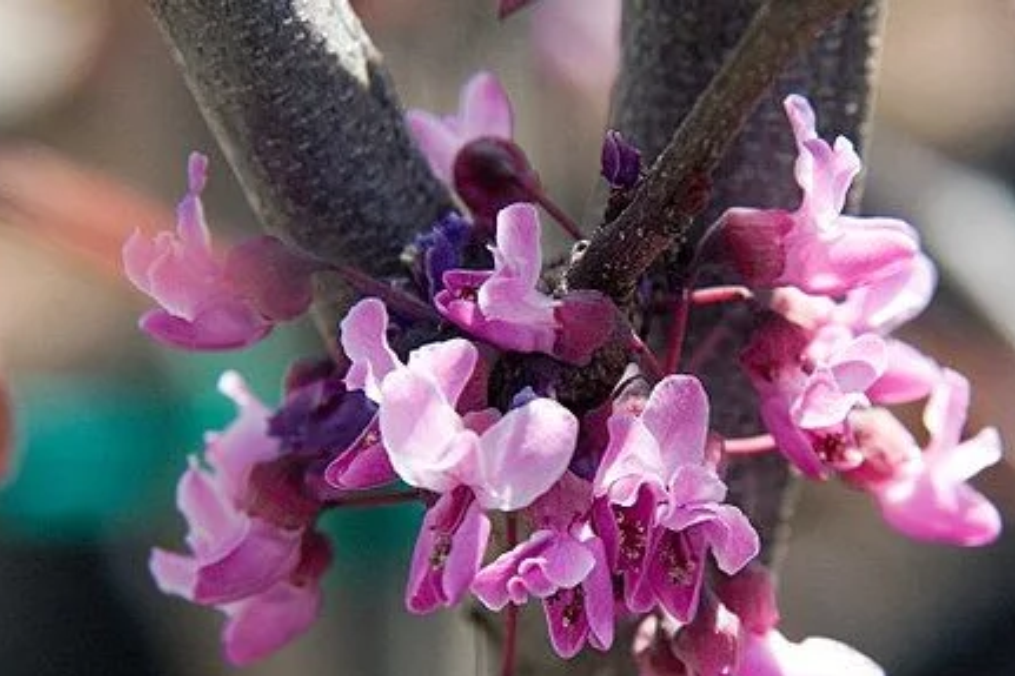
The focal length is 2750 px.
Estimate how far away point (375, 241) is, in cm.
19.5
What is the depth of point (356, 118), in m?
0.193
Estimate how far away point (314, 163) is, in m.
0.193
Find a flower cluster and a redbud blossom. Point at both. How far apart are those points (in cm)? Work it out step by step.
Flower cluster: at (571, 451), depth ≈ 17.1 cm
Redbud blossom: at (213, 281), depth ≈ 18.4 cm
Gap in the image plane ≈ 2.7 cm
Depth gap = 18.4 − 17.1 = 1.3 cm
Straight-line distance = √(gap in the image plane² + depth gap²) = √(2.7² + 1.3²) = 3.0 cm
